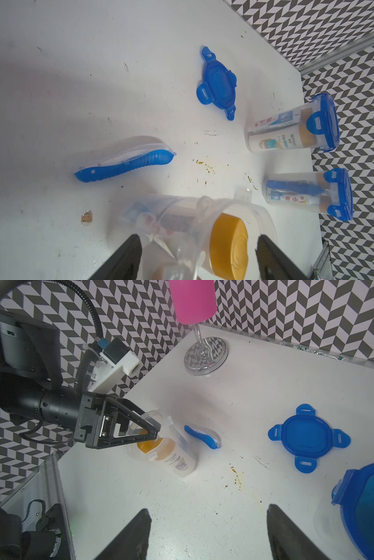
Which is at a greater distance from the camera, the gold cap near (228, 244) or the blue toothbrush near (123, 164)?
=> The blue toothbrush.
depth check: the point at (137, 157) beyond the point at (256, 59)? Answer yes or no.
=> No.
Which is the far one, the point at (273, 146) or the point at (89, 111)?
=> The point at (273, 146).
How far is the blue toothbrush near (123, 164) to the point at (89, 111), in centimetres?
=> 6.5 centimetres.
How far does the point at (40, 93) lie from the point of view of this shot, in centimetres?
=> 15.3 centimetres.
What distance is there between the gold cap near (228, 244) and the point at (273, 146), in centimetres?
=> 26.0 centimetres.
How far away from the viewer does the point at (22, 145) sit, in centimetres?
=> 13.9 centimetres.
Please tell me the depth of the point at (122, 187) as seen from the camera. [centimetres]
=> 18.1 centimetres.
